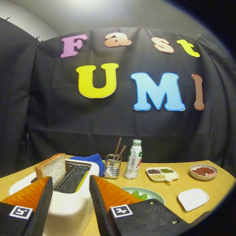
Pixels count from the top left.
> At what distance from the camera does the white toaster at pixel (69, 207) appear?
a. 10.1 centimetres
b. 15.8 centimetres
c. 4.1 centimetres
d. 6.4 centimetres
a. 10.1 centimetres
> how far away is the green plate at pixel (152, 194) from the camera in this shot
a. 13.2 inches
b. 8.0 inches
a. 13.2 inches
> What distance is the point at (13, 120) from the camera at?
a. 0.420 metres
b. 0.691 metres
b. 0.691 metres
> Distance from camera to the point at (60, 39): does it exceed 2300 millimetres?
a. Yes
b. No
b. No
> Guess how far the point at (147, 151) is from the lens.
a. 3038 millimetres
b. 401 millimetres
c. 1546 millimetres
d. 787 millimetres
d. 787 millimetres
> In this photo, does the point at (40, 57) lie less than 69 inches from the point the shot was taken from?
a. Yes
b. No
a. Yes
